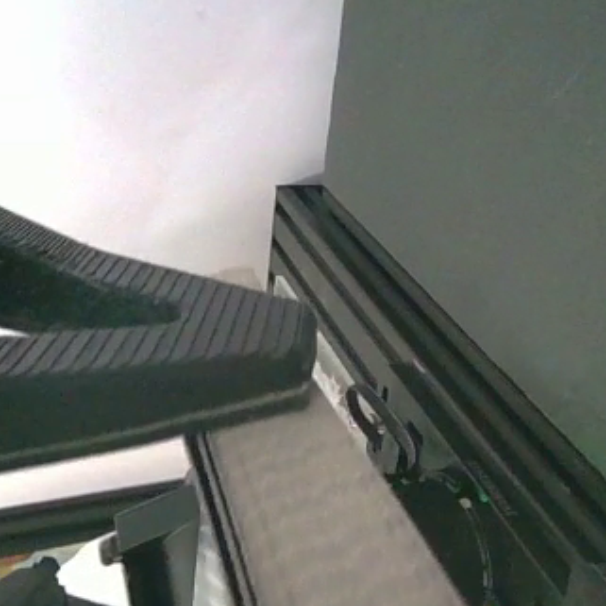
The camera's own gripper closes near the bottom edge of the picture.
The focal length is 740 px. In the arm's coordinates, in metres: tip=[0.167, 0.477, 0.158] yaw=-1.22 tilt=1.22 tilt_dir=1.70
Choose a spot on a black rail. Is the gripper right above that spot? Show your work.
Black rail: at (452, 457)
Going straight down, the gripper lands: right of the picture
Error right in the picture ≈ -0.195 m
Error up in the picture ≈ -0.076 m
Picture right, in the arm's axes = (cos(yaw), sin(yaw)) = (cos(-1.22), sin(-1.22)) = (0.344, -0.939)
Picture up, in the arm's axes = (-sin(yaw), cos(yaw)) = (0.939, 0.344)
Move = error right · picture right + error up · picture up = -0.195 · (0.344, -0.939) + (-0.076) · (0.939, 0.344) = (-0.138, 0.157) m
New position = tip + move = (0.167, 0.477) + (-0.138, 0.157) = (0.029, 0.634) m
Distance to move = √((-0.138)² + 0.157²) = 0.209 m
Lined up (within 0.02 m)? 0.209 ≥ 0.02, so no
